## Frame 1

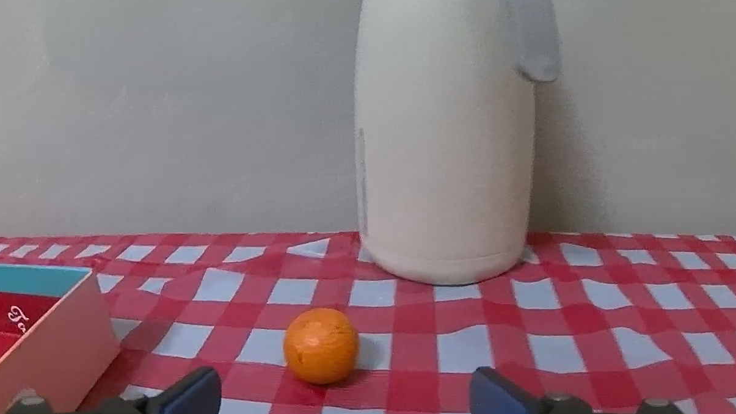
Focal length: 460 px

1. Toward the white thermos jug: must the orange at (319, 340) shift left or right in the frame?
right
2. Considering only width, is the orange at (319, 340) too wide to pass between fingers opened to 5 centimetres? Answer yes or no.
no
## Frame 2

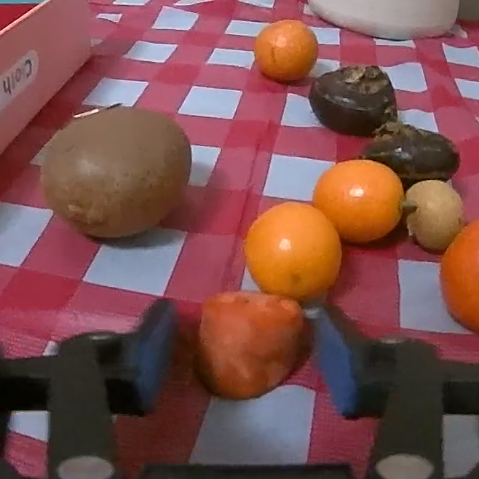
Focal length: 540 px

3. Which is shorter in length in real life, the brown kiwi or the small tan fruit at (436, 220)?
the small tan fruit
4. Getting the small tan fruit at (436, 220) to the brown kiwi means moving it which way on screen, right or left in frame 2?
left
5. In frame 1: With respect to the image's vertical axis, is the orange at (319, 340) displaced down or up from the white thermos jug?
down
